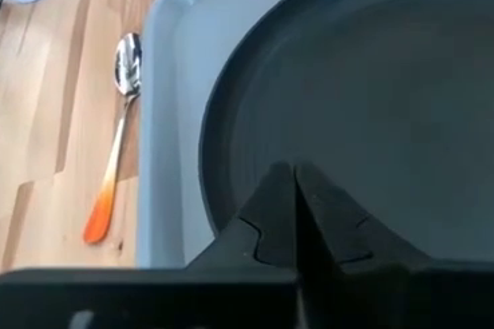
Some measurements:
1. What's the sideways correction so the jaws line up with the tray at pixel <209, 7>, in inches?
left by 1.6
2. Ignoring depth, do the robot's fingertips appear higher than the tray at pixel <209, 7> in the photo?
no
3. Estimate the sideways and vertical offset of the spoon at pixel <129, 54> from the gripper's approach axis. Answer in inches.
left by 4.2, then down by 1.2
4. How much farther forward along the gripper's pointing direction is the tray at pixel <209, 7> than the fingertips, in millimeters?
296
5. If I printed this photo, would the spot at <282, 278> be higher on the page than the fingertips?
no
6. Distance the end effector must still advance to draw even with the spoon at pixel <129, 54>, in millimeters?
264
